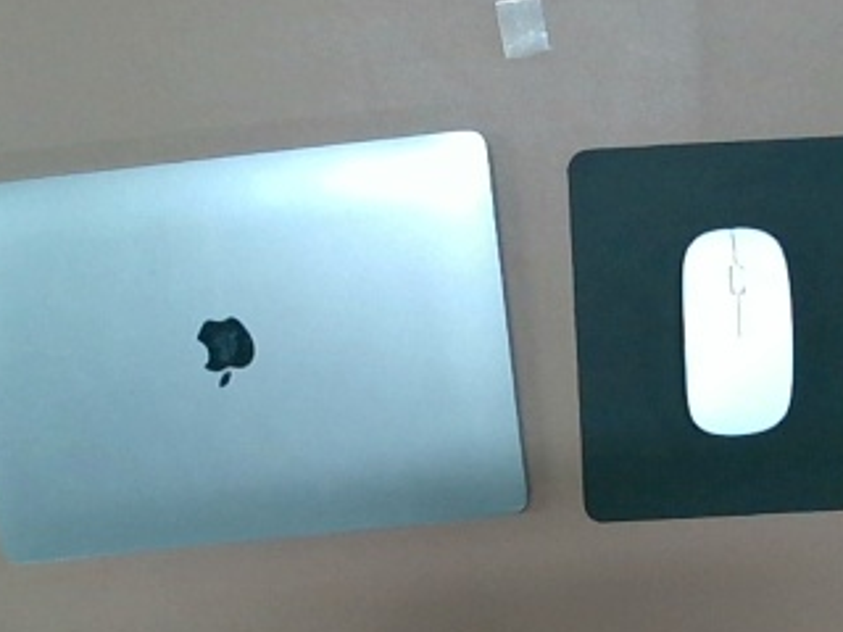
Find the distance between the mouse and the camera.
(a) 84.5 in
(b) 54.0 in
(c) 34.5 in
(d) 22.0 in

d

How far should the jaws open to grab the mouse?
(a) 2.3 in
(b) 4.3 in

a

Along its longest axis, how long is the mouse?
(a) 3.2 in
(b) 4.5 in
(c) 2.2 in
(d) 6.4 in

b

